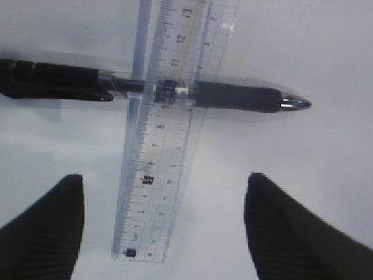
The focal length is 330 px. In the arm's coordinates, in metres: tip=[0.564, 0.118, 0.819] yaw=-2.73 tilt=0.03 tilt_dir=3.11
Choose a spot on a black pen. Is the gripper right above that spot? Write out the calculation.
Black pen: pixel (131, 85)
Spot straight below the gripper: (161, 147)
Error right in the image ≈ -0.013 m
Error up in the image ≈ 0.031 m
Image right, in the arm's axes = (cos(yaw), sin(yaw)) = (cos(-2.73), sin(-2.73)) = (-0.916, -0.400)
Image up, in the arm's axes = (-sin(yaw), cos(yaw)) = (0.400, -0.916)
Move = error right × image right + error up × image up = -0.013 × (-0.916, -0.400) + 0.031 × (0.400, -0.916) = (0.024, -0.023) m
Goal = tip + move = (0.564, 0.118) + (0.024, -0.023) = (0.588, 0.095) m
Length of the move = √(0.024² + (-0.023)²) = 0.033 m
Lined up (within 0.02 m)? 0.033 ≥ 0.02, so no
